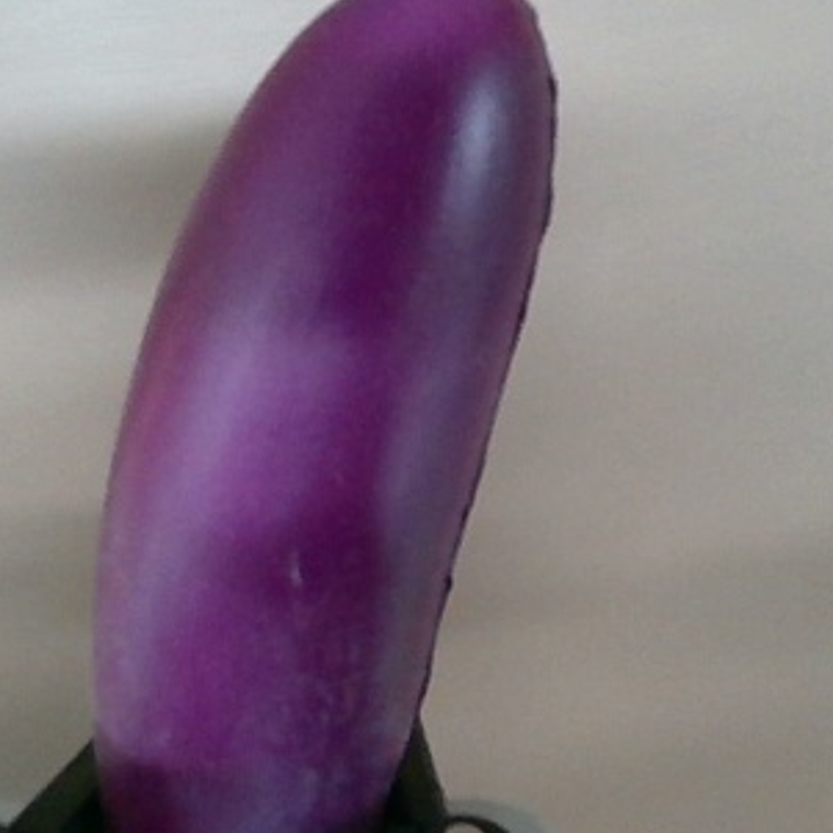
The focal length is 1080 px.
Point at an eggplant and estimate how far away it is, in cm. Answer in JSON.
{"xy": [336, 319], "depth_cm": 9.1}
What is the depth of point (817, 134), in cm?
24.1
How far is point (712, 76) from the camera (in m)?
0.235
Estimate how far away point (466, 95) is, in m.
0.087
